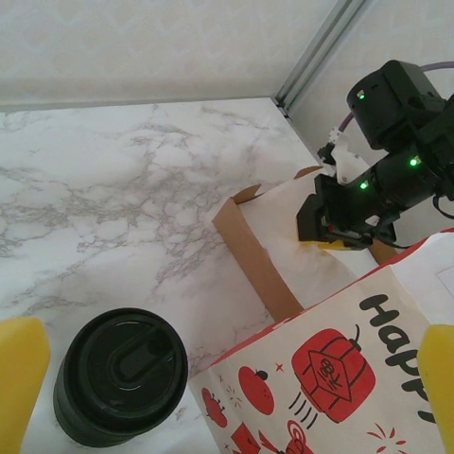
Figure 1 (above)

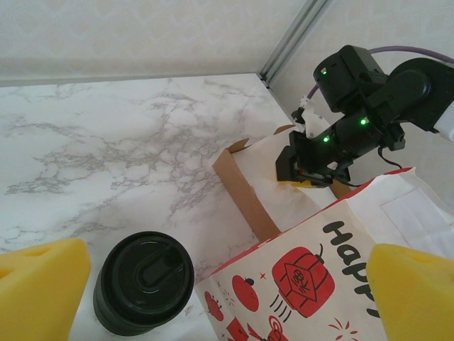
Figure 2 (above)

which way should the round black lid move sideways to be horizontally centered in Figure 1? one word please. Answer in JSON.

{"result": "right"}

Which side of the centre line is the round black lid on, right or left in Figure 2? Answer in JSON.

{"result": "left"}

